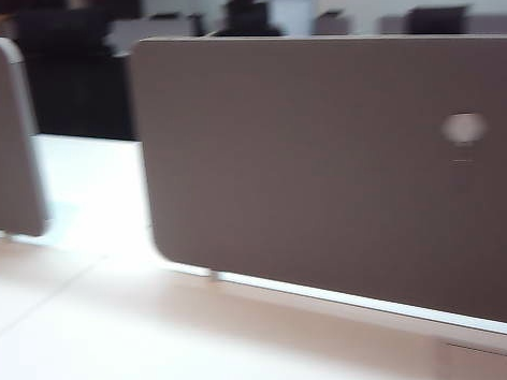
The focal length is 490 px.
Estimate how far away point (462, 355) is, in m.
0.56
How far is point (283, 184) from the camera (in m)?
0.63
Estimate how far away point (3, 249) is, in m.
0.85
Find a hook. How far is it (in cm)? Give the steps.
Pixel: (464, 127)
Edges: (464, 113), (464, 145)
Apparent span = 145 - 113 = 32 px
Real span ≈ 3.4 cm
Distance from the camera = focal length × real span / apparent span = 490 × 3.4 / 32 = 52.1 cm
